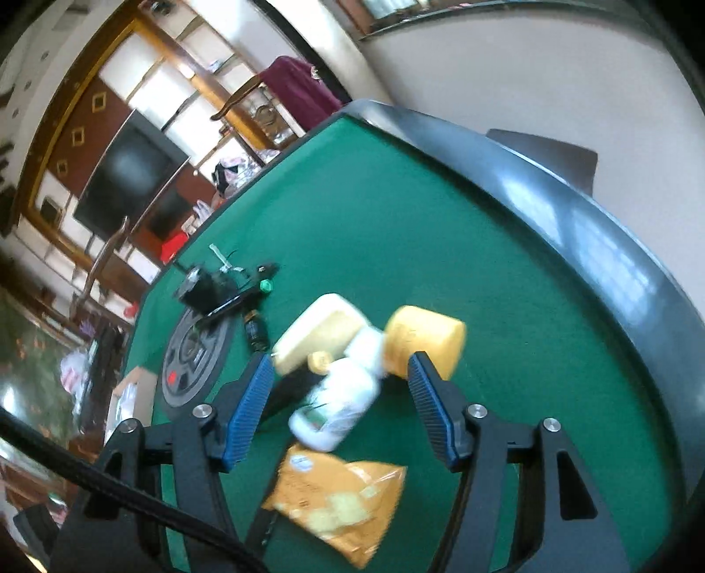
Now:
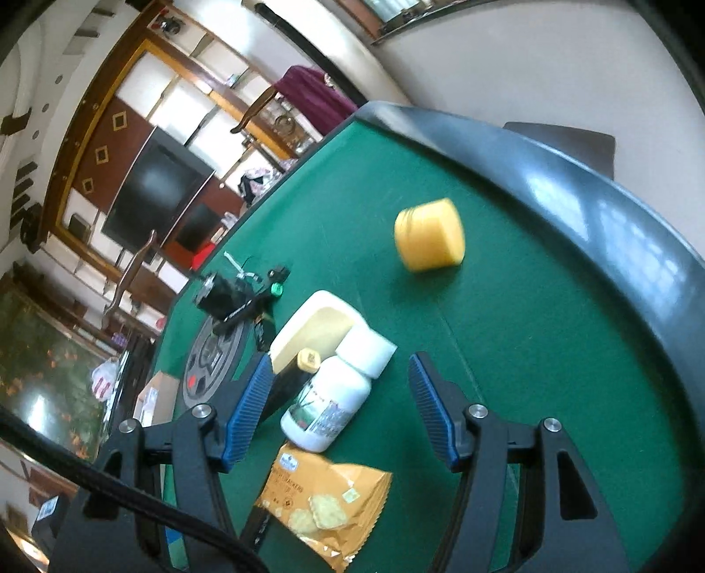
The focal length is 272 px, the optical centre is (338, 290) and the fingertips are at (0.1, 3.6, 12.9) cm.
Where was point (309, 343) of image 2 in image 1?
[318, 345]
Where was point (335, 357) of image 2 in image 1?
[344, 359]
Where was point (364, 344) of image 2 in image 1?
[373, 345]
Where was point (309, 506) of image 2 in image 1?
[328, 505]
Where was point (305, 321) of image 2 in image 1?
[315, 325]
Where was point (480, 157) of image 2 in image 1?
[461, 160]
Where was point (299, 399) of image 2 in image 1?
[309, 401]
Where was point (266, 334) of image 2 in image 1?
[259, 332]
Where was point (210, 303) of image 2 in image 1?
[194, 298]
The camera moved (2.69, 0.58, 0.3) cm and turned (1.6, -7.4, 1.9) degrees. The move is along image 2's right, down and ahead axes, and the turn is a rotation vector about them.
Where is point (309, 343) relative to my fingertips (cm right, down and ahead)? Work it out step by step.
Same point in image 1: (318, 345)
Lens distortion: small
Without the rotation = (318, 345) rotated by (-1.6, 7.4, -1.9) degrees = (355, 353)
Shift in x = 355 - 309 = 46 px
Pixels from centre = 355 - 338 = 17 px
Depth = (focal length * move right - pixels from centre * move ahead) / shift = (272 * 2.69 - 17 * 0.3) / 46 = (731.68 - 5.1) / 46 = 726.58 / 46 = 15.8 cm
Right of the camera = (x - centre x) * depth / focal length = (309 - 338) * 15.8 / 272 = -1.7 cm
Down from the camera = (y - centre y) * depth / focal length = (343 - 290) * 15.8 / 272 = 3.1 cm
Offset = (right, down, depth) - fingertips = (-1.7, 3.1, 15.8) - (0.1, 3.6, 12.9) = (-1.8, -0.5, 2.9) cm
Would closing now pinch that exact spot? no
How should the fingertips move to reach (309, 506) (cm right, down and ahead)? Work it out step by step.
Same point in image 1: (328, 505)
Lens distortion: too large to triangulate
Estimated depth ~ 10.2 cm
Right of the camera ~ -1.4 cm
Down from the camera ~ 10.6 cm
Offset = (right, down, depth) - fingertips = (-1.4, 10.6, 10.2) - (0.1, 3.6, 12.9) = (-1.5, 7.0, -2.7) cm
Would closing now pinch that exact spot? no
